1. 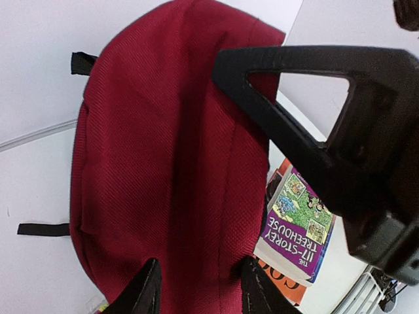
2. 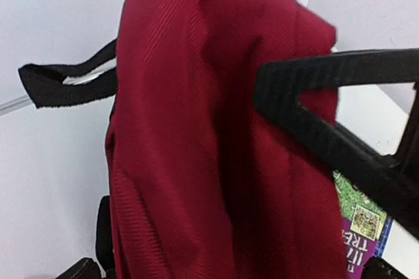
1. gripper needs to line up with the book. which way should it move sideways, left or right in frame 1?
Right.
